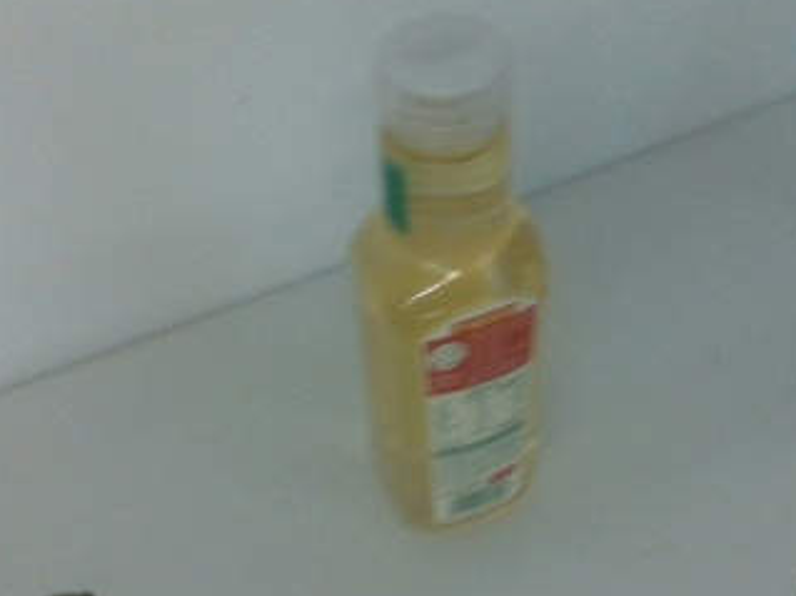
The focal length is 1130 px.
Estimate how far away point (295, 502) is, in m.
0.478
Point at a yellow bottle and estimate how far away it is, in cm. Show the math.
Pixel: (450, 312)
Edge pixels: (358, 280), (541, 260)
Size in pixels = √((541 - 358)² + (280 - 260)²) = 184 px
Real size ≈ 6.1 cm
Distance = focal length · real size / size in pixels = 1130 · 6.1 / 184 = 37.5 cm
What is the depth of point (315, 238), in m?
0.562
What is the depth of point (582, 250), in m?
0.571
